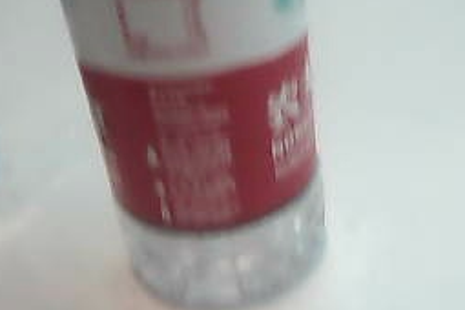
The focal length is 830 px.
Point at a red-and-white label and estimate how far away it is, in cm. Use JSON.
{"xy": [185, 22], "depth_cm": 18.7}
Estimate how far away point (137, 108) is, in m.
0.202
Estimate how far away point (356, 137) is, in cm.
31.4
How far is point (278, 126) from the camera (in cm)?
21.8
